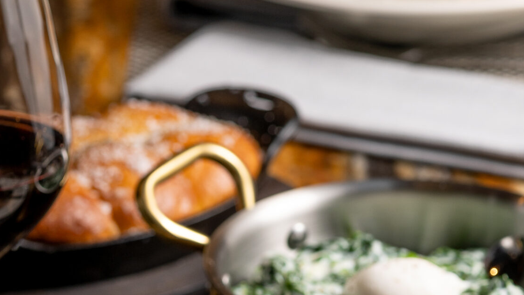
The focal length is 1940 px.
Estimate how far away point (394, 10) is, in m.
1.255
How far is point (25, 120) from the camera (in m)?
0.835
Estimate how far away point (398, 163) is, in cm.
119.9
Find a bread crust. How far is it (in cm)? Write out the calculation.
Pixel: (130, 161)
Edges: (29, 235), (244, 132)
Size in pixels = √((244 - 29)² + (235 - 132)²) = 238 px
Real size ≈ 12.9 cm
Distance = focal length × real size / size in pixels = 1940 × 12.9 / 238 = 105.2 cm
